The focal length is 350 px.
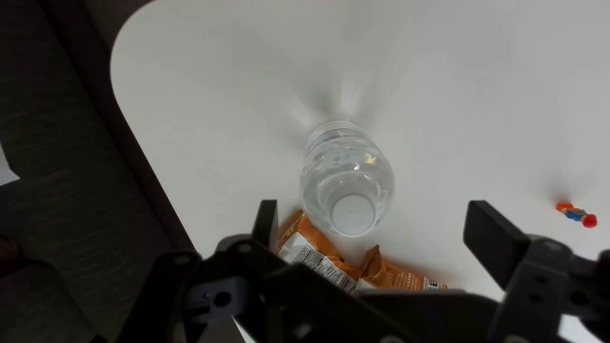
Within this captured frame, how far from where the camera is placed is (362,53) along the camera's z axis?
0.346m

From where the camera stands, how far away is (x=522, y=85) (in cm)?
34.7

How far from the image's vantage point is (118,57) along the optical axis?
35.7 centimetres

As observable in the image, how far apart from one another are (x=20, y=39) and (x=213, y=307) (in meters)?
0.871

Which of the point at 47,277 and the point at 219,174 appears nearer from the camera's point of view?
the point at 219,174

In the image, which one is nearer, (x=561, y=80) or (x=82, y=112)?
(x=561, y=80)

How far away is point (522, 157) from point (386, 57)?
17.8cm

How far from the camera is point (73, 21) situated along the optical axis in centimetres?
81.9

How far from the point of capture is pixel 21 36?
0.712 meters

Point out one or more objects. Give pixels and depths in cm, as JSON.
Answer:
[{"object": "white cap", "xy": [353, 215], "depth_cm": 18.2}]

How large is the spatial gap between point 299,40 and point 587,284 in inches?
11.95

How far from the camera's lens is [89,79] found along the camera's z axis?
2.708ft

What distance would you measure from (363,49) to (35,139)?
0.695 m

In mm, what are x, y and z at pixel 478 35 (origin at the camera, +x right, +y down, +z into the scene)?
(165, -133, 337)

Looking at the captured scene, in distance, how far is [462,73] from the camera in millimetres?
347

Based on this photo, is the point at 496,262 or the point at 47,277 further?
the point at 47,277

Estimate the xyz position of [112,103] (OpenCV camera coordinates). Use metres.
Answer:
(-0.461, -0.168, 0.828)

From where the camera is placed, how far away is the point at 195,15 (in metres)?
0.343
